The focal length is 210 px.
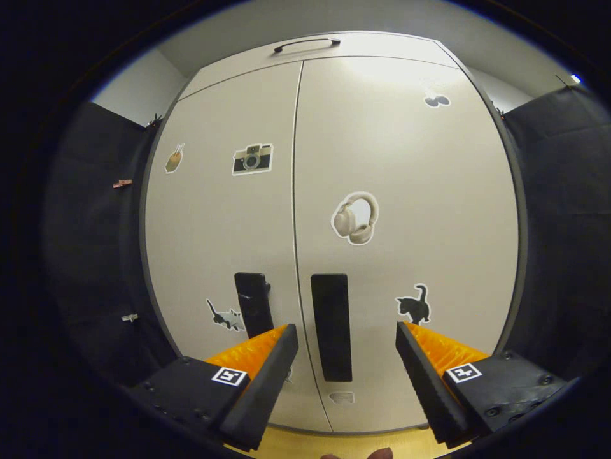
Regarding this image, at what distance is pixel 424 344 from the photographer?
0.290 feet

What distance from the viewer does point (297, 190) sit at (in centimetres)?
19.8

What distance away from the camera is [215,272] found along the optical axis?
8.55 inches

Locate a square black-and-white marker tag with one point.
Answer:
(229,377)

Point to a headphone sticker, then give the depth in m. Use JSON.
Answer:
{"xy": [355, 218], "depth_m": 0.185}

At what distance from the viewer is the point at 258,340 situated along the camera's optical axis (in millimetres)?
117

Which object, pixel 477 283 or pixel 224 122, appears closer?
pixel 477 283

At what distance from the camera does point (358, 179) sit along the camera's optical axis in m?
0.19

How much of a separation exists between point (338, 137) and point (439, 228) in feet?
0.48

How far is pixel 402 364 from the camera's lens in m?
0.17

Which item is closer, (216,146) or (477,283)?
(477,283)

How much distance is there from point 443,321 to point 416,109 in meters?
0.28

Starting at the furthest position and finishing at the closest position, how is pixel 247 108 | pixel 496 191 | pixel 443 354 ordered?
pixel 247 108
pixel 496 191
pixel 443 354

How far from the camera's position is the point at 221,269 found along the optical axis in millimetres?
215

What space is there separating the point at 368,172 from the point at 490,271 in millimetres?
184

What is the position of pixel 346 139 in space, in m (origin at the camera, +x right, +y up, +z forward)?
(0.039, 0.106, 0.190)

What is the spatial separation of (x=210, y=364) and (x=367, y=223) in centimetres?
17.6

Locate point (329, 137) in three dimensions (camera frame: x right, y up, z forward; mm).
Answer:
(21, 110, 194)

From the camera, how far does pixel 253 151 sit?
0.695ft
